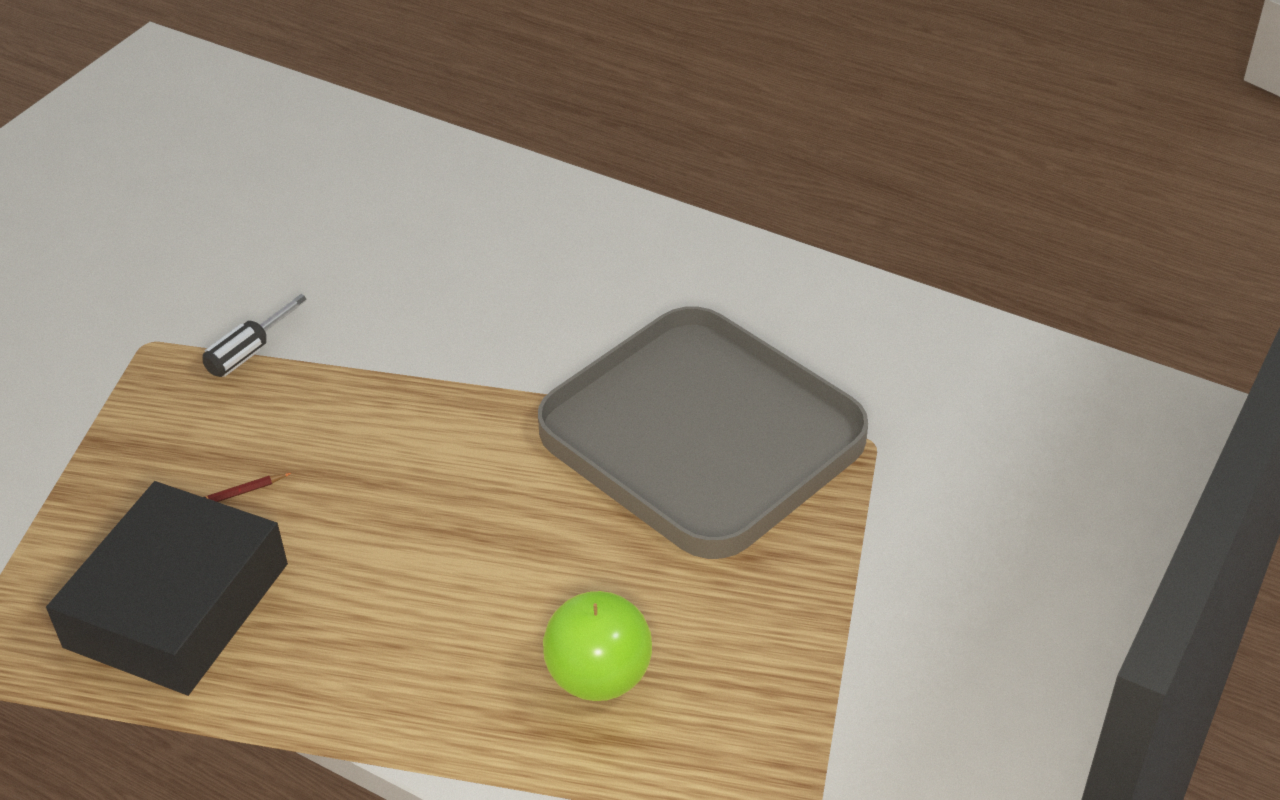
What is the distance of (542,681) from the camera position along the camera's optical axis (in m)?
1.209

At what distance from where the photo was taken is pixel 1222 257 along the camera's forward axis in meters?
2.542

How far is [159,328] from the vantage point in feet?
4.856

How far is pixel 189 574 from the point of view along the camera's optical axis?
1.222m

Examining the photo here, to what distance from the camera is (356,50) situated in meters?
2.975

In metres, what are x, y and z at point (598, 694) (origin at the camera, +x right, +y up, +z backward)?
(-0.028, -0.198, -1.164)

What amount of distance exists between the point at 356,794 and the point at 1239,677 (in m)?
1.017

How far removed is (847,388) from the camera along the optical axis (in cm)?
141.2

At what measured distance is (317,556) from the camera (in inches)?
50.96

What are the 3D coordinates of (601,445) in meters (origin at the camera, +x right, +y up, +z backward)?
(-0.030, -0.036, -1.367)

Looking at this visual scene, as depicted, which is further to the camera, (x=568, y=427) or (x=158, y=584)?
(x=568, y=427)

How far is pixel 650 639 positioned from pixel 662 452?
0.714 feet

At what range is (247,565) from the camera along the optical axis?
1.232 metres

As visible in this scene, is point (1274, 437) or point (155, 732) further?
point (155, 732)

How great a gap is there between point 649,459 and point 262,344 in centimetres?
34.9

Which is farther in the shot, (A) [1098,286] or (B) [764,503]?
(A) [1098,286]

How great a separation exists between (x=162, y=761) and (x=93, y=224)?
67.7 centimetres
